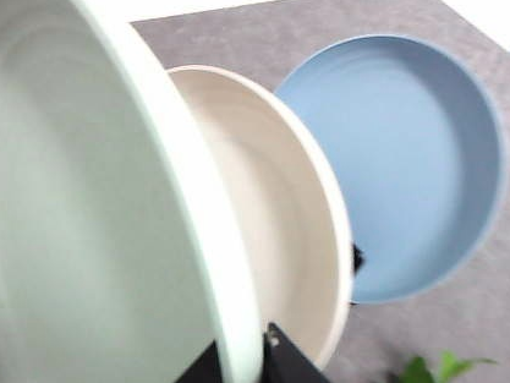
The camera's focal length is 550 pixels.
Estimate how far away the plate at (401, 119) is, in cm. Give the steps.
Physical span ≈ 18.6 cm
Opposite edges: (361, 36), (450, 272)
Span in the image = √((450 − 361)² + (272 − 36)²) = 252 px
Distance from the camera = focal length × physical span / span in the image = 550 × 18.6 / 252 = 40.6 cm
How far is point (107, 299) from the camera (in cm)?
18.5
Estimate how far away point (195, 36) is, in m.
0.66
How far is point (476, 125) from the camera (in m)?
0.38
